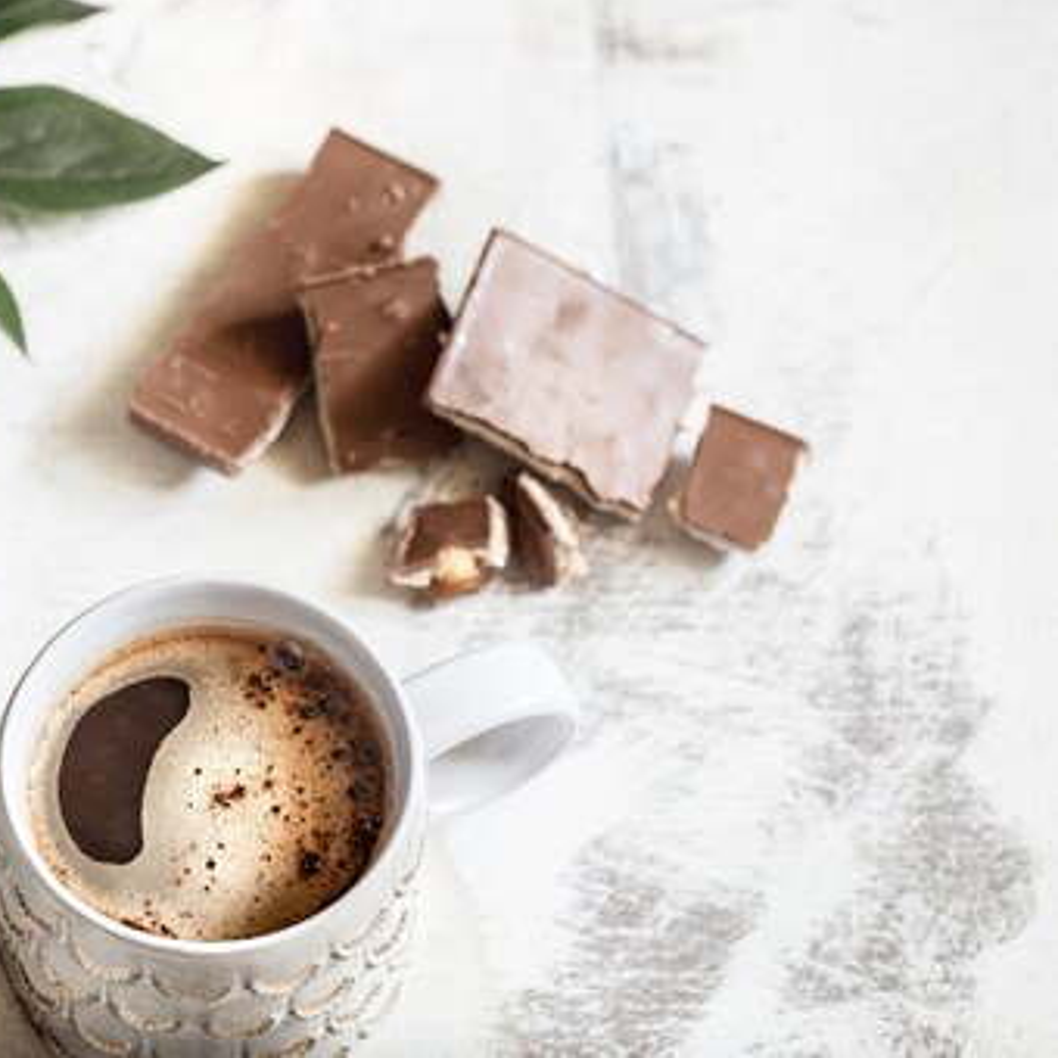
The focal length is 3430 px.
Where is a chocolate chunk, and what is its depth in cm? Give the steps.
Position in the image: (262, 309)
Edge pixels: (175, 446), (384, 154)
Apparent span = sqrt((384 - 175)^2 + (446 - 154)^2) = 359 px
Physical span ≈ 9.1 cm
Depth = focal length * physical span / apparent span = 3430 * 9.1 / 359 = 86.9 cm
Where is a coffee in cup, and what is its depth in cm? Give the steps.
Position in the image: (210, 782)
Edge pixels: (29, 804), (387, 760)
Apparent span = sqrt((387 - 29)^2 + (804 - 760)^2) = 361 px
Physical span ≈ 8.0 cm
Depth = focal length * physical span / apparent span = 3430 * 8.0 / 361 = 76.0 cm
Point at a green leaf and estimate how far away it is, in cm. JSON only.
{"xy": [35, 150], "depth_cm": 89.4}
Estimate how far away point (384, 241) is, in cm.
87.5
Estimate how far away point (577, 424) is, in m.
0.847
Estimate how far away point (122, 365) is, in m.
0.881
